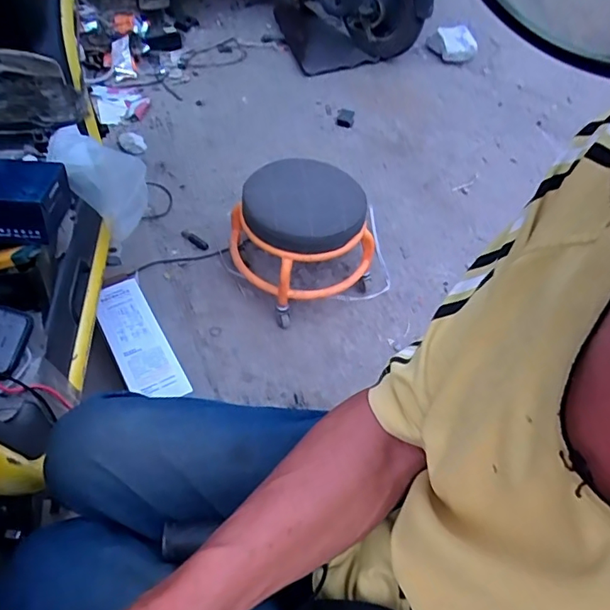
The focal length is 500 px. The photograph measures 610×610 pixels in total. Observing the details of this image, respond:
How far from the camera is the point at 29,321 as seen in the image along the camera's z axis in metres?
0.60

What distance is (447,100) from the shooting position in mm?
1794

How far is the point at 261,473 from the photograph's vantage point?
1.669ft

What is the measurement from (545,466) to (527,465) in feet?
0.05

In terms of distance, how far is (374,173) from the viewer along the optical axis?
4.842 ft

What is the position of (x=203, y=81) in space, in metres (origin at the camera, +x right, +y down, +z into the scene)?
(-0.338, -0.743, 1.670)

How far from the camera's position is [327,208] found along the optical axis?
3.354 feet

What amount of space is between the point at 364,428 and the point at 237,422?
17.2cm

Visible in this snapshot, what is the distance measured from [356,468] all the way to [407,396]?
6.6cm

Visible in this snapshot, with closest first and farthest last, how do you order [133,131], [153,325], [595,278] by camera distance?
[595,278] → [153,325] → [133,131]

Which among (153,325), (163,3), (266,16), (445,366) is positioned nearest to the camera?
(445,366)

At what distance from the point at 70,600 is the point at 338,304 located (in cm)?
83.4

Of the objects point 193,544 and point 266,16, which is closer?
point 193,544

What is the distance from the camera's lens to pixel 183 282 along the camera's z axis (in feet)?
3.76

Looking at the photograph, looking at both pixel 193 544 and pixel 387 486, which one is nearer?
pixel 387 486

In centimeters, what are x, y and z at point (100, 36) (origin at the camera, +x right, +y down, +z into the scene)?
(-62.7, -82.3, 153.8)

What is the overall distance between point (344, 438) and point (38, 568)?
302 mm

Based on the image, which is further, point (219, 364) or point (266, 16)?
point (266, 16)

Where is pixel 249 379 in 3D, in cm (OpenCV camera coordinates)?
(-11.2, 15.2, 102.6)

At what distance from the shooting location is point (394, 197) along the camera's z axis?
139.3cm

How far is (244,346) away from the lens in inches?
41.93

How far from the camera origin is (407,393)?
372mm

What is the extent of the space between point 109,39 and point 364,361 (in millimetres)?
1277
